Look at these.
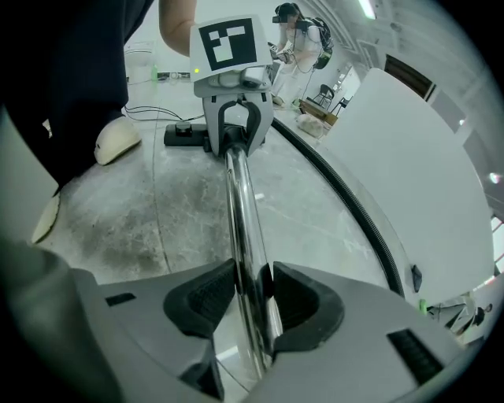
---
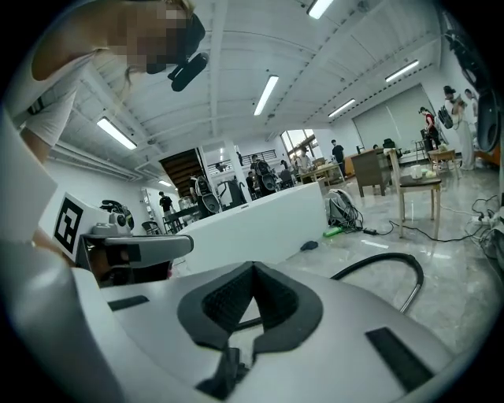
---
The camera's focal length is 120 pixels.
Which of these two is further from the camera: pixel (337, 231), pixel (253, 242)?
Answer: pixel (337, 231)
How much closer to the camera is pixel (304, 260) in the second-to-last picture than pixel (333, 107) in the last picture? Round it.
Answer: 311 centimeters
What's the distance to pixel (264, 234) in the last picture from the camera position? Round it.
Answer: about 97 centimeters
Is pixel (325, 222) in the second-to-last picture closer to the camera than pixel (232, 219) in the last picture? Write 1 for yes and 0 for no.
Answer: 1
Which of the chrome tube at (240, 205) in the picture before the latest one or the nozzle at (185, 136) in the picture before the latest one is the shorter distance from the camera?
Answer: the chrome tube
